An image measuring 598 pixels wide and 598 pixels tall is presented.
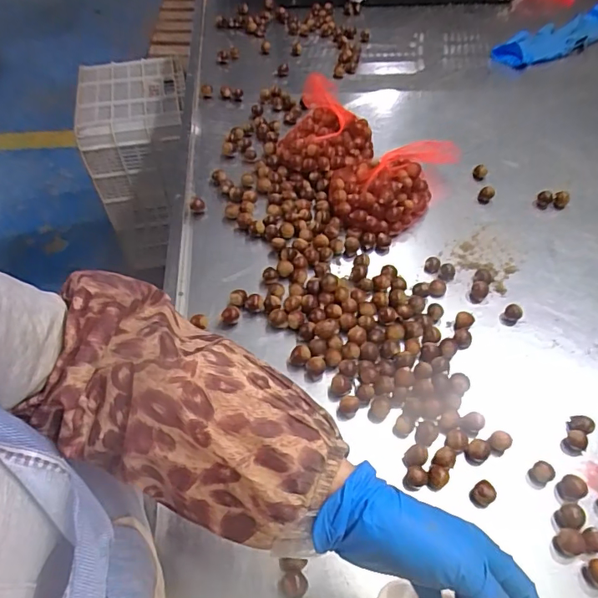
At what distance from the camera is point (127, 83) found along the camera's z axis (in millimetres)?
1349

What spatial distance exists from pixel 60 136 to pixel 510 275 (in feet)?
6.57

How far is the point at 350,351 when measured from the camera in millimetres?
561

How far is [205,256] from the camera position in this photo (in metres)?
0.68

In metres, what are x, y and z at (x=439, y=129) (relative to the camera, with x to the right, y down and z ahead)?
(0.253, -0.306, 0.847)

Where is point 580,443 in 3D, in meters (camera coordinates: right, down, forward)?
(0.299, 0.153, 0.501)

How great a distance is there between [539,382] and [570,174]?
1.350 feet

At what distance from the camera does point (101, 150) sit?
4.241ft

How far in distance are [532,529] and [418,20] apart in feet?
3.52

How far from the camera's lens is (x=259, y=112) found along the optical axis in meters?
0.88

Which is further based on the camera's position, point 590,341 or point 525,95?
point 525,95

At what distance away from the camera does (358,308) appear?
60.3 cm

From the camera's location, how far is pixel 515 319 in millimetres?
604

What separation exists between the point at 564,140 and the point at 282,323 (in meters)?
0.63

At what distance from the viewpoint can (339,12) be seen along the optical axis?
1093 millimetres

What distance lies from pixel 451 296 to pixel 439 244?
0.10m

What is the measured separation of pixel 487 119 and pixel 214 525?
2.689ft

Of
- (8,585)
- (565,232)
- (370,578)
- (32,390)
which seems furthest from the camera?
(565,232)

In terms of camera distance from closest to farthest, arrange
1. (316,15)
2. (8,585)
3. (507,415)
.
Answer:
(8,585) < (507,415) < (316,15)

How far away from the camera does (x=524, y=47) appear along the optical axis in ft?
3.19

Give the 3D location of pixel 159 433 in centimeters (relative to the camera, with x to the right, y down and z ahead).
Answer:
(-8.2, 7.9, 27.5)

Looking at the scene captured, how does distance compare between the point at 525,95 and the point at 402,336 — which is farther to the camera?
the point at 525,95

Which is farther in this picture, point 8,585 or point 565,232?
point 565,232
